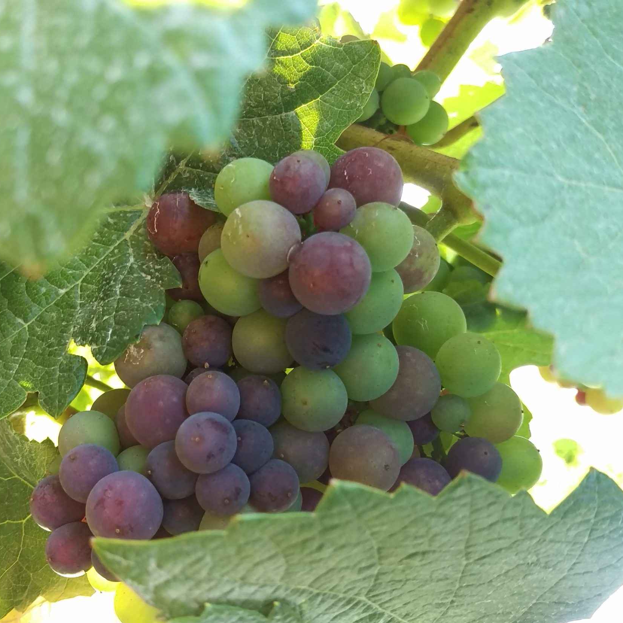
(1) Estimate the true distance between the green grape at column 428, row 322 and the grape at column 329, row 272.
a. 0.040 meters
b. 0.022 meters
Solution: a. 0.040 meters
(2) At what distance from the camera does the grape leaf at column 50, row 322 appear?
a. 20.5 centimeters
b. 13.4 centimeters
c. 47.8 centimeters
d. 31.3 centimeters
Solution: a. 20.5 centimeters
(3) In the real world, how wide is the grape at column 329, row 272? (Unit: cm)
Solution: 1.3 centimeters
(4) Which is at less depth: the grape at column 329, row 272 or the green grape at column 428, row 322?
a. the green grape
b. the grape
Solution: b. the grape
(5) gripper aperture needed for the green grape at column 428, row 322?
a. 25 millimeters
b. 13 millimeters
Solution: b. 13 millimeters
